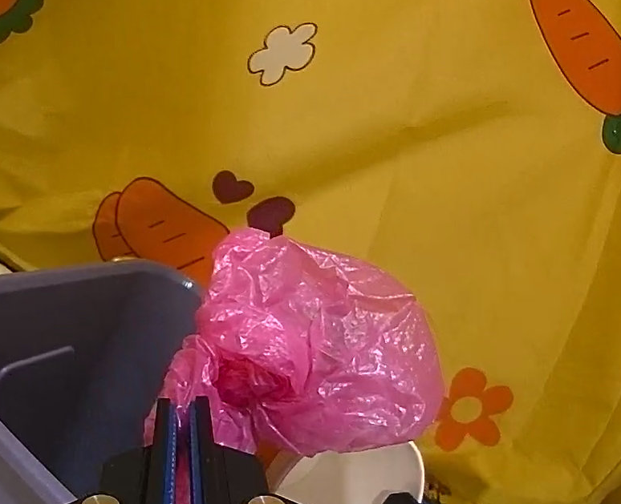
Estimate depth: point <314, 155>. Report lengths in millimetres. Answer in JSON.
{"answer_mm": 415}

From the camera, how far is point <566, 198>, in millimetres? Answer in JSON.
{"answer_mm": 373}

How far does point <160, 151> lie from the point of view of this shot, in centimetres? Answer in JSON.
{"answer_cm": 43.6}

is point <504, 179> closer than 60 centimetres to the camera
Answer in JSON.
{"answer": true}

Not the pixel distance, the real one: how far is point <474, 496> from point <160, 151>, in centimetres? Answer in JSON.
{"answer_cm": 44.0}

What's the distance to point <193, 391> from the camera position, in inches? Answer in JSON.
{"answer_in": 4.5}

